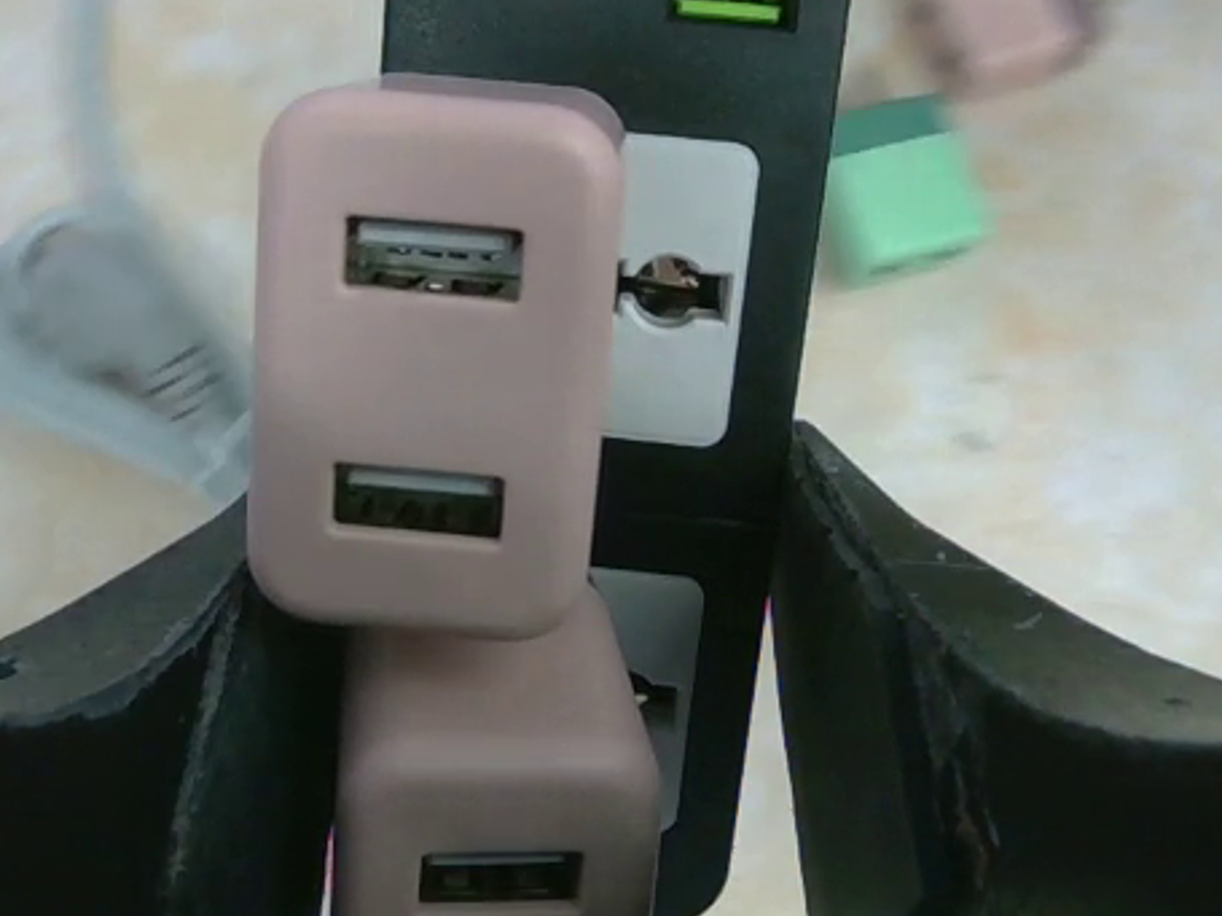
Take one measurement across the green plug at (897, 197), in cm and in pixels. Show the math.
True size ≈ 4.7 cm
Edges: (868, 108), (920, 266)
Apparent size = √((920 - 868)² + (266 - 108)²) = 166 px
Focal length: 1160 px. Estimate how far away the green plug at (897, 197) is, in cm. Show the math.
Depth = focal length · true size / apparent size = 1160 · 4.7 / 166 = 32.8 cm
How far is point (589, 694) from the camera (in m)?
0.095
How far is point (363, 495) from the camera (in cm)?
8.6
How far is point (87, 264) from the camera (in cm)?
28.7
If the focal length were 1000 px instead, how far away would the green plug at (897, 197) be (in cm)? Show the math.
Depth = focal length · true size / apparent size = 1000 · 4.7 / 166 = 28.3 cm
